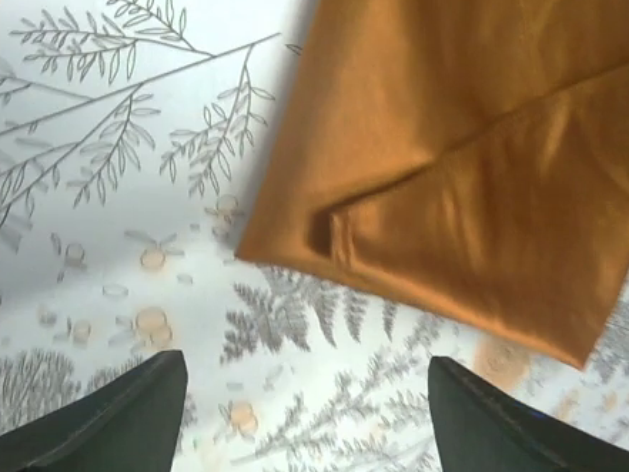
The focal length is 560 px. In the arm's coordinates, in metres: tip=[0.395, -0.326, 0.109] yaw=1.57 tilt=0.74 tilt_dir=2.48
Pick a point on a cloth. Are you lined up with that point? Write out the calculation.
Cloth: at (489, 120)
Going straight down, the gripper lands at: (205, 290)
Gap right in the image: about 0.124 m
Gap up in the image: about 0.063 m
Image right, in the arm's axes = (cos(yaw), sin(yaw)) = (cos(1.57), sin(1.57)) = (0.001, 1.000)
Image up, in the arm's axes = (-sin(yaw), cos(yaw)) = (-1.000, 0.001)
Move = gap right * image right + gap up * image up = 0.124 * (0.001, 1.000) + 0.063 * (-1.000, 0.001) = (-0.063, 0.124) m
New position = tip + move = (0.395, -0.326) + (-0.063, 0.124) = (0.332, -0.202) m
Length of the move = sqrt((-0.063)^2 + 0.124^2) = 0.139 m
Lined up (within 0.02 m)? 0.139 >= 0.02, so no
